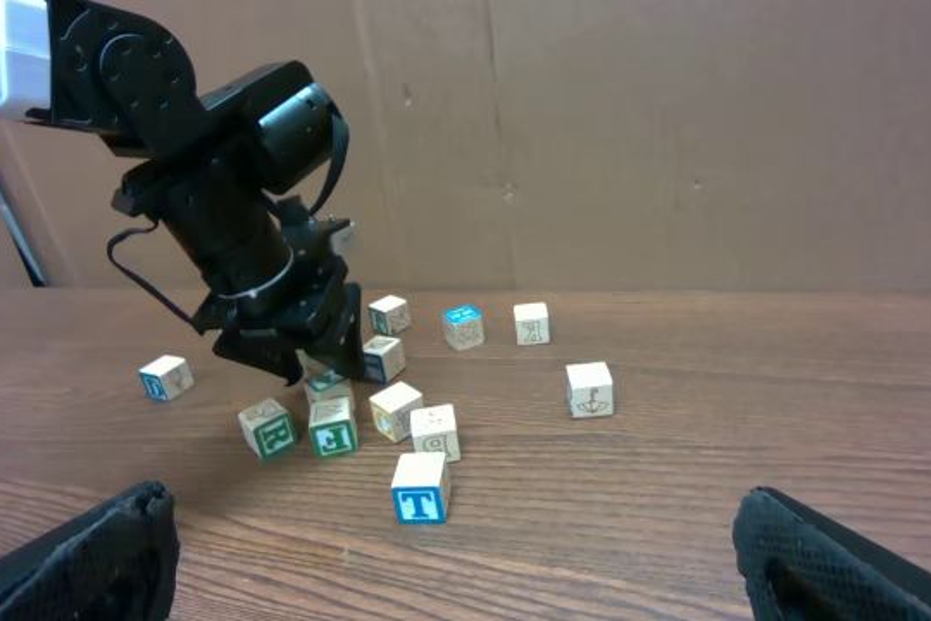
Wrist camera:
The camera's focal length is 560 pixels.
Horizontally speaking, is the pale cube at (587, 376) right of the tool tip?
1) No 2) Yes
2
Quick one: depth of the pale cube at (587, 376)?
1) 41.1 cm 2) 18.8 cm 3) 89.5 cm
1
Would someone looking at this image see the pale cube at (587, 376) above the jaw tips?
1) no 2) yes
2
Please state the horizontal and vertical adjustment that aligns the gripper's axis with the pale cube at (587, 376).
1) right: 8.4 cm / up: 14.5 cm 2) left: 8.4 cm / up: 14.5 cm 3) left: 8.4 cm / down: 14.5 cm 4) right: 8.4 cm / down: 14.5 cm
4
